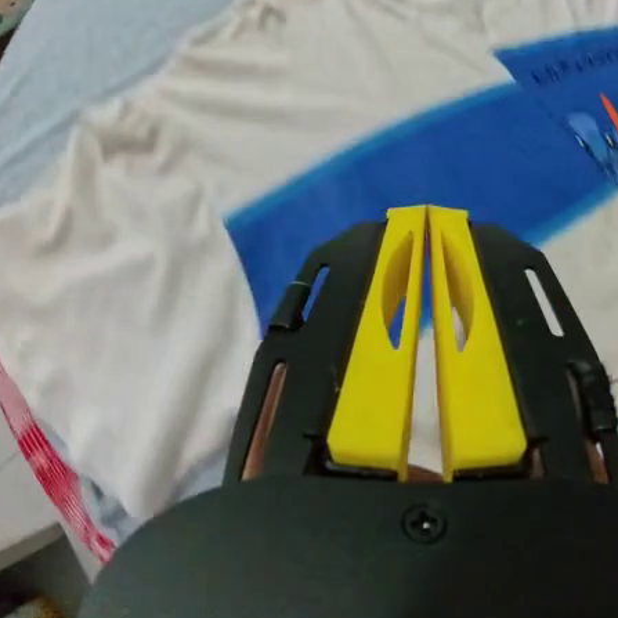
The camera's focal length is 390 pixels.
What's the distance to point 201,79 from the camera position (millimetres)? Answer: Maybe 277 millimetres.
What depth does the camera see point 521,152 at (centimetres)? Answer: Point 521,152 sits about 25.6 centimetres away.
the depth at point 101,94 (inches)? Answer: I'd say 11.4 inches.
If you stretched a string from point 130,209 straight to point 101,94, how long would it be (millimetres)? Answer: I get 123 millimetres.
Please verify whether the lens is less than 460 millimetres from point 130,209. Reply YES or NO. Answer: YES
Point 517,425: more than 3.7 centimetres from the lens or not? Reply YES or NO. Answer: YES
